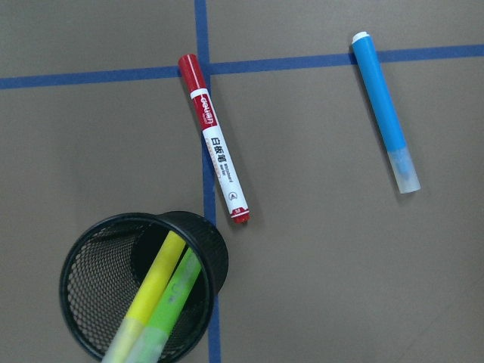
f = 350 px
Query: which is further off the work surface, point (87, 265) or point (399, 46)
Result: Point (87, 265)
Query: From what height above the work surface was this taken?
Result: ~28.6 centimetres
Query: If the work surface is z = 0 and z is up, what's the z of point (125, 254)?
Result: ~2.8 centimetres
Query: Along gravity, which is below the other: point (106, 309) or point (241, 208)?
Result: Point (241, 208)
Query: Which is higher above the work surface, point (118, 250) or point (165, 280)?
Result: Point (165, 280)
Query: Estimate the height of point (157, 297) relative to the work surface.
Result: ~7.8 centimetres
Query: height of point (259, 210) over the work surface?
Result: ~0.0 centimetres
